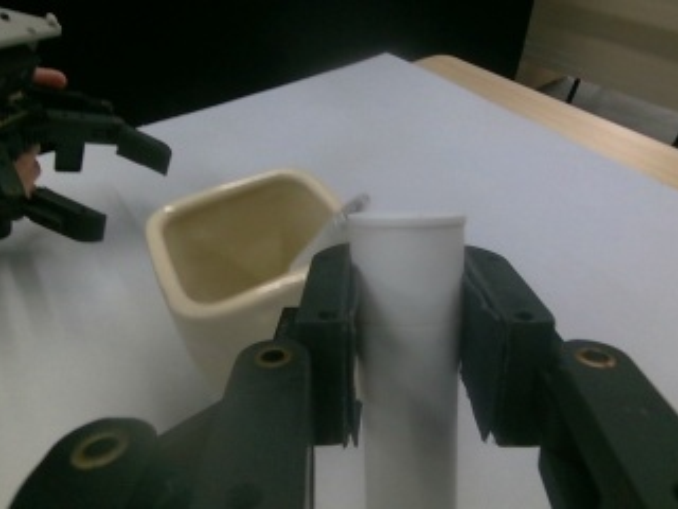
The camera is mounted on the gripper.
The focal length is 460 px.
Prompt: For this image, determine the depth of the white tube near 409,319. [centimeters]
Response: Estimated at 8.9 centimeters.

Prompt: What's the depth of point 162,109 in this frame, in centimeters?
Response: Roughly 84.0 centimeters.

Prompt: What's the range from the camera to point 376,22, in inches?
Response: 38.7 inches, roughly.

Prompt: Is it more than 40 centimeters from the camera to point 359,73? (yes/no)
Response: yes

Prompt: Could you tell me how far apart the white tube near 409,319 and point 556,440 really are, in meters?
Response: Just about 0.033 meters.

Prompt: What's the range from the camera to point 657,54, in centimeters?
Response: About 127.3 centimeters.

